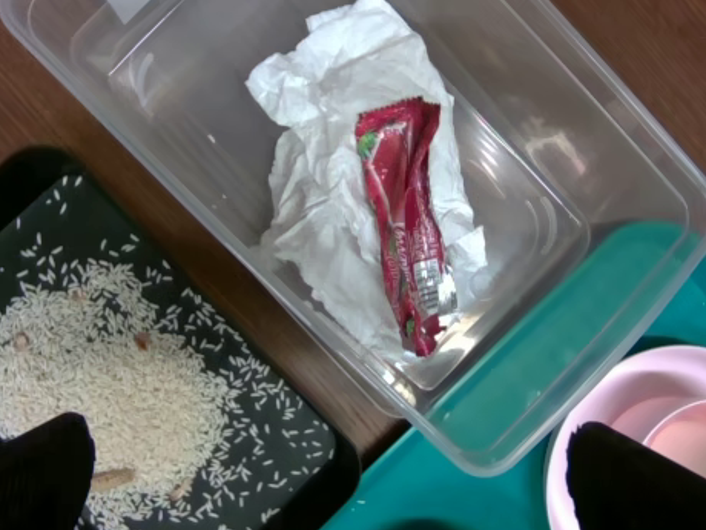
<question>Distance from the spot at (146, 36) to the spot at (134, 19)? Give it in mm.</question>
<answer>11 mm</answer>
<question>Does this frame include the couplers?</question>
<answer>no</answer>
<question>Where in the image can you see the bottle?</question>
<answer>not in the image</answer>
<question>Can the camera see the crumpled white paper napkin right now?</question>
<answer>yes</answer>
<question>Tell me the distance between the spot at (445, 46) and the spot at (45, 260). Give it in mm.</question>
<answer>289 mm</answer>
